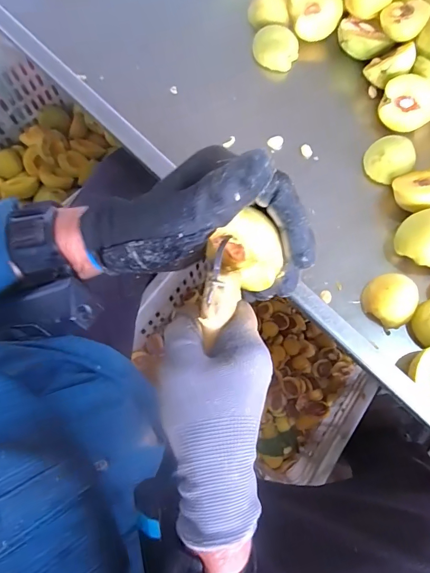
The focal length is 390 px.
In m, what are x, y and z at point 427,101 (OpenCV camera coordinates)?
(0.266, -0.228, 0.479)

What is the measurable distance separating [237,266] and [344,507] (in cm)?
25.4

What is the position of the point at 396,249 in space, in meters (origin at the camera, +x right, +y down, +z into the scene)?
(0.214, -0.042, 0.441)

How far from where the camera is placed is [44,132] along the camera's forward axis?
864 mm

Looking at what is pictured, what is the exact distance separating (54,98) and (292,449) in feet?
2.915

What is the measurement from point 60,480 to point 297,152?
0.451m

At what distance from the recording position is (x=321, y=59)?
0.567m

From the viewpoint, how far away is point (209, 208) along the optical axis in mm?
221

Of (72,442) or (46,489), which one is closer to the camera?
(46,489)

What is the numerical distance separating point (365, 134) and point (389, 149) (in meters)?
0.060

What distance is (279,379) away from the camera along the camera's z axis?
2.002ft

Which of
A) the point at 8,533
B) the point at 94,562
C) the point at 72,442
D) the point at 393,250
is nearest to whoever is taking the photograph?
the point at 8,533

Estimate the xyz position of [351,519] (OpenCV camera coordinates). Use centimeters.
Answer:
(12.4, 21.2, 32.3)

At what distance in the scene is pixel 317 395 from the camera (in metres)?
0.609

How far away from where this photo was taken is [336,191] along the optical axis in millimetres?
489

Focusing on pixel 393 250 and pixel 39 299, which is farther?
pixel 393 250

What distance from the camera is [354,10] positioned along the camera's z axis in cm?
52.7

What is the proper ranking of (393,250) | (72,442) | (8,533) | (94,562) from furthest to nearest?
(393,250), (72,442), (94,562), (8,533)

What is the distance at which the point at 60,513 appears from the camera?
9.67 inches

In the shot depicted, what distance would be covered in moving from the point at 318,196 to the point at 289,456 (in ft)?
1.332

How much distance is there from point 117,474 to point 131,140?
0.363 metres

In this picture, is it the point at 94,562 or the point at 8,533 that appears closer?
the point at 8,533

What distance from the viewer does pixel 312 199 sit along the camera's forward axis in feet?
1.601
